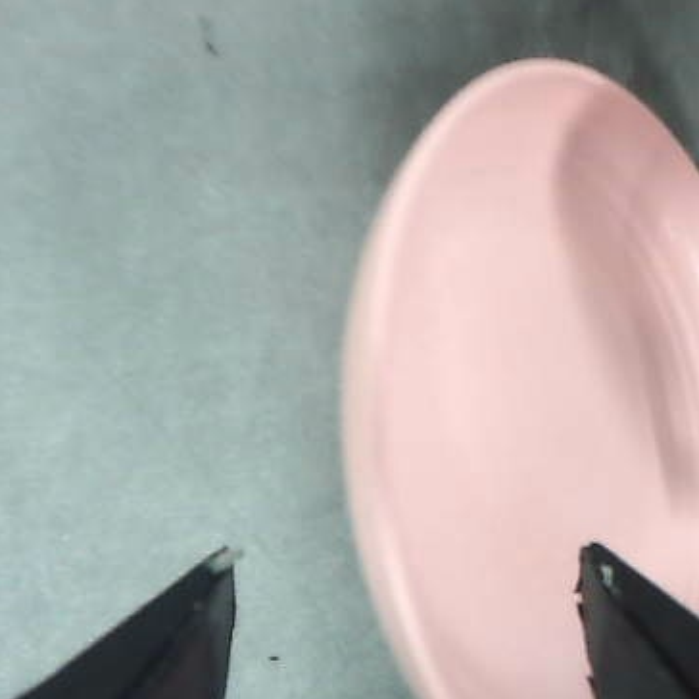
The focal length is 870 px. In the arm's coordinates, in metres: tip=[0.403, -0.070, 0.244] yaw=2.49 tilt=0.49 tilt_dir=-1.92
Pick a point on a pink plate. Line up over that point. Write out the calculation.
Pink plate: at (557, 379)
Spot straight below the gripper: (478, 524)
Error right in the picture: about 0.022 m
Error up in the picture: about 0.041 m
Picture right, in the arm's axes = (cos(yaw), sin(yaw)) = (cos(2.49), sin(2.49)) = (-0.795, 0.606)
Picture up, in the arm's axes = (-sin(yaw), cos(yaw)) = (-0.606, -0.795)
Move = error right * picture right + error up * picture up = 0.022 * (-0.795, 0.606) + 0.041 * (-0.606, -0.795) = (-0.042, -0.019) m
New position = tip + move = (0.403, -0.070) + (-0.042, -0.019) = (0.361, -0.089) m
Distance to move = sqrt((-0.042)^2 + (-0.019)^2) = 0.046 m
Already lined up (within 0.02 m)? 0.046 >= 0.02, so no
